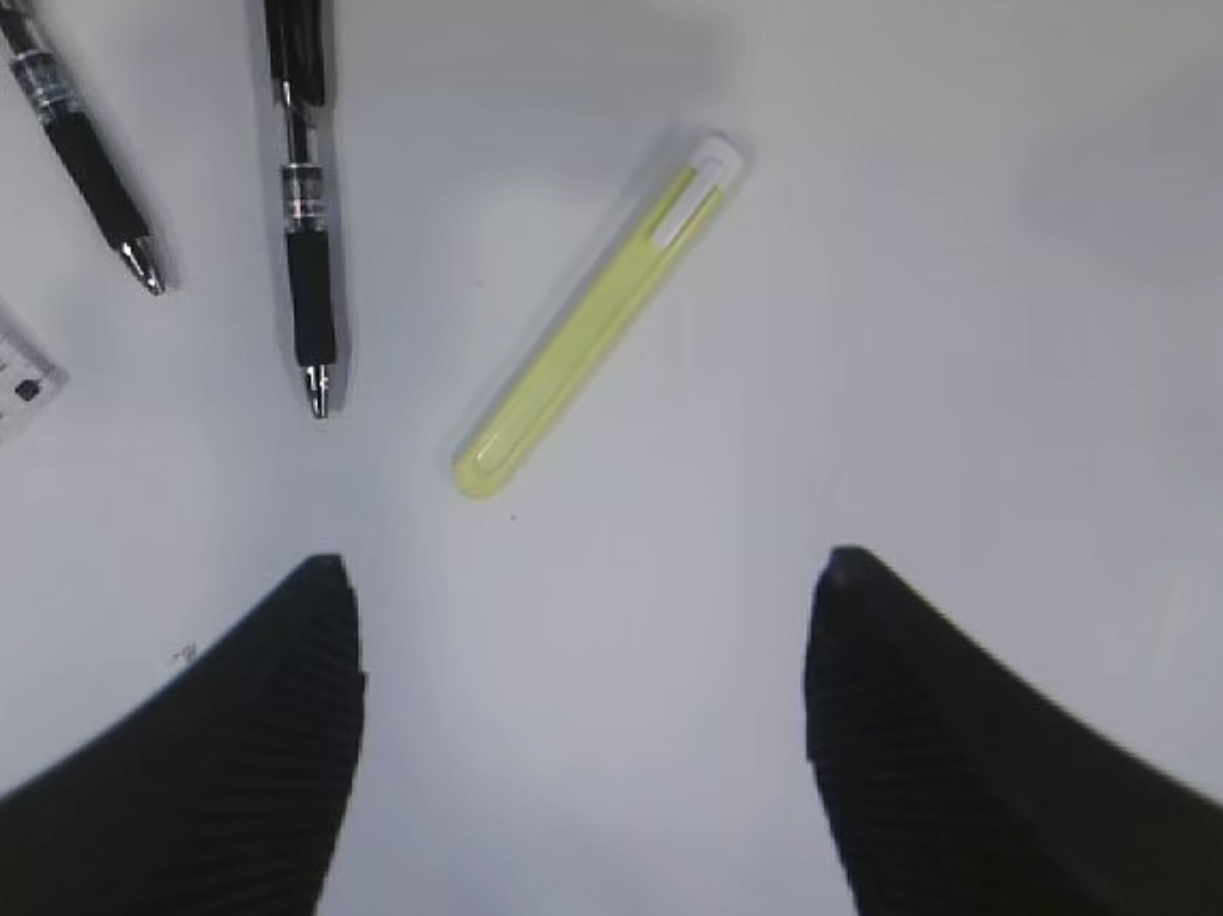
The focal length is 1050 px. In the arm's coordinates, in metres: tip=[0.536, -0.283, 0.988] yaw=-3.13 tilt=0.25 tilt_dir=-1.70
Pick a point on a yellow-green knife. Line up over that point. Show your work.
Yellow-green knife: at (599, 314)
Going straight down, the gripper lands at: (544, 331)
Gap right in the picture ~ 0.016 m
Gap up in the picture ~ 0.006 m
Picture right, in the arm's axes = (cos(yaw), sin(yaw)) = (cos(-3.13), sin(-3.13)) = (-1.000, -0.012)
Picture up, in the arm's axes = (-sin(yaw), cos(yaw)) = (0.012, -1.000)
Move = gap right * picture right + gap up * picture up = 0.016 * (-1.000, -0.012) + 0.006 * (0.012, -1.000) = (-0.016, -0.006) m
Target = tip + move = (0.536, -0.283) + (-0.016, -0.006) = (0.520, -0.289) m
Length of the move = sqrt((-0.016)**2 + (-0.006)**2) = 0.017 m
Lined up already (within 0.02 m)? 0.017 < 0.02, so yes
